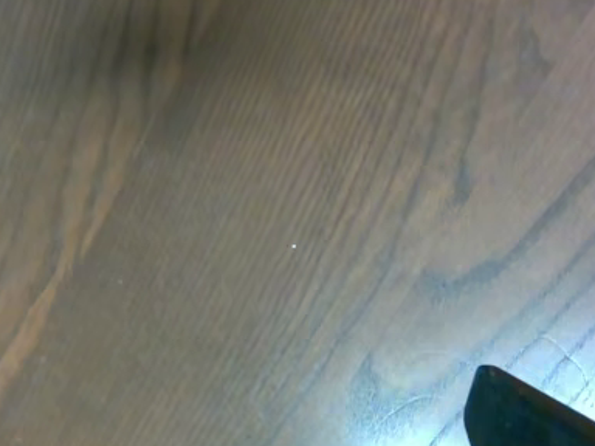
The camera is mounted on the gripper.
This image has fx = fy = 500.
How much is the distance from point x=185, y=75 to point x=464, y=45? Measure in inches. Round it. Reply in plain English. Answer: Approximately 6 inches.
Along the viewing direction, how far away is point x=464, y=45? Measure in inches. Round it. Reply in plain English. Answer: The depth is 11 inches.
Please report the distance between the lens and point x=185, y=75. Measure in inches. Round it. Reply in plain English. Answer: 12 inches, roughly.
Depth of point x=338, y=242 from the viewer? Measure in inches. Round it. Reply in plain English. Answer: It's about 12 inches away.
